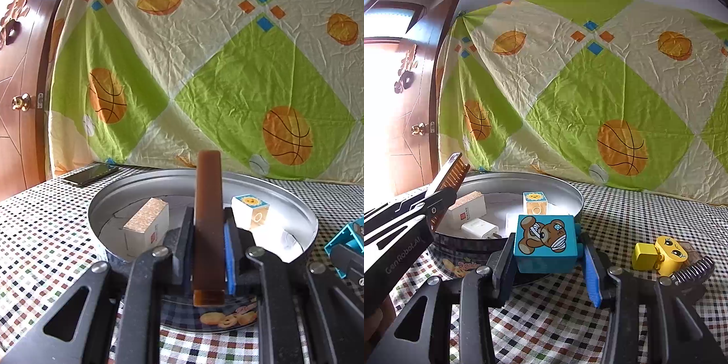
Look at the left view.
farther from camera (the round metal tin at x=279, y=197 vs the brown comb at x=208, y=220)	round metal tin
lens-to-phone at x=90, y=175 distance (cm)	43
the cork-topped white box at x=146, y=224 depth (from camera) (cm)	20
